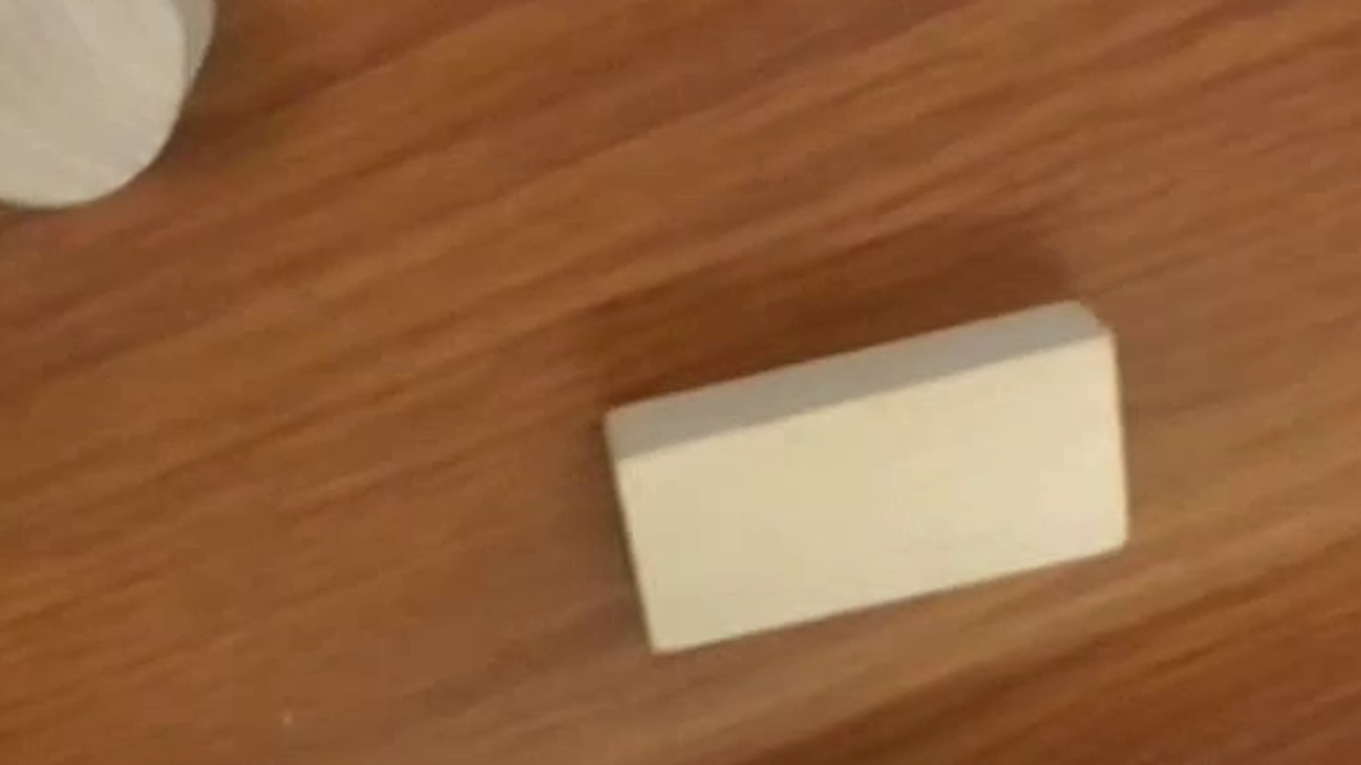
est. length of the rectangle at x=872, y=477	6.1 cm
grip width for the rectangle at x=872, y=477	3.1 cm
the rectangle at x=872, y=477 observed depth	23.7 cm
